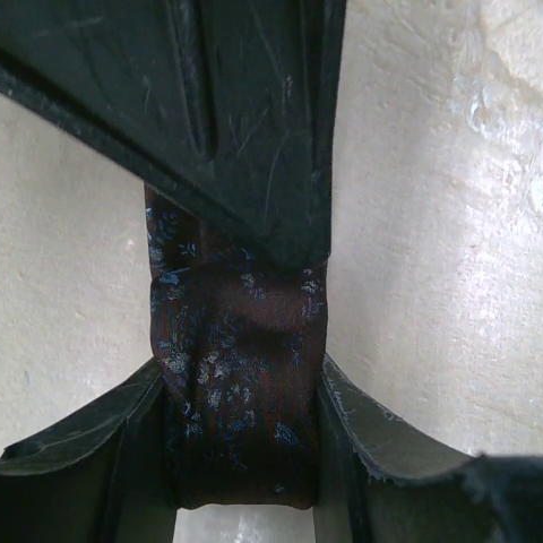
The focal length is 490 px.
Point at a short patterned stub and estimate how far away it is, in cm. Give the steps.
Location: (236, 311)
Edges: (153, 350), (323, 345)
Span in pixels = √((323 - 153)² + (350 - 345)²) = 170 px
Actual span ≈ 4.1 cm
Depth = focal length × actual span / span in pixels = 490 × 4.1 / 170 = 11.8 cm
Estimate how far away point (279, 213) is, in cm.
10.1
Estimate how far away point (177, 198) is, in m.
0.09
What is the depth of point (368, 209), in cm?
15.8
